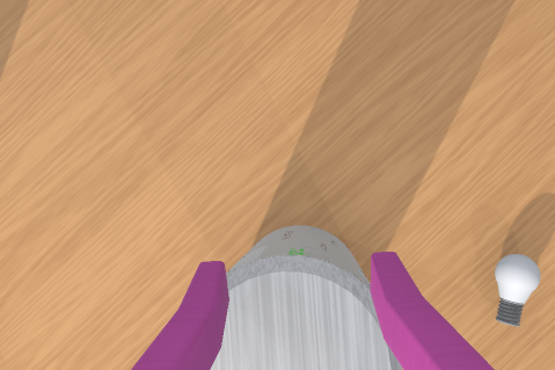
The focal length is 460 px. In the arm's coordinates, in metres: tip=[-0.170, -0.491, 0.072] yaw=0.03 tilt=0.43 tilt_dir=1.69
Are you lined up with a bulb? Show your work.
Bulb: at (515, 285)
Spot straight below the gripper: (299, 272)
Offset right in the image ~ 0.103 m
Offset up in the image ~ -0.031 m
Image right, in the arm's axes = (cos(yaw), sin(yaw)) = (cos(0.03), sin(0.03)) = (1.000, 0.030)
Image up, in the arm's axes = (-sin(yaw), cos(yaw)) = (-0.030, 1.000)
Move = offset right * image right + offset up * image up = 0.103 * (1.000, 0.030) + (-0.031) * (-0.030, 1.000) = (0.104, -0.028) m
New position = tip + move = (-0.170, -0.491) + (0.104, -0.028) = (-0.066, -0.519) m
Length of the move = sqrt(0.104**2 + (-0.028)**2) = 0.108 m
Lined up (within 0.02 m)? 0.108 >= 0.02, so no
